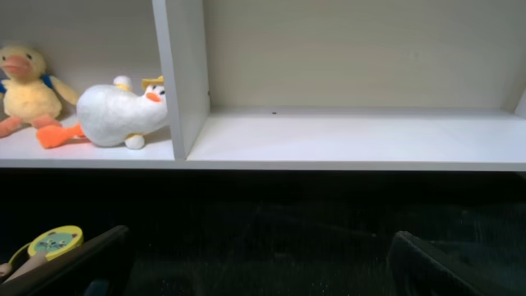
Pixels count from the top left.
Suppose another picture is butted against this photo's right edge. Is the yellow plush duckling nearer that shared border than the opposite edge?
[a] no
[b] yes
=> [a]
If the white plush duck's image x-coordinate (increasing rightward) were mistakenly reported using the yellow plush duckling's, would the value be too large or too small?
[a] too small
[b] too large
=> [a]
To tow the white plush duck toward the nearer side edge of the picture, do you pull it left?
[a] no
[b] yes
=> [b]
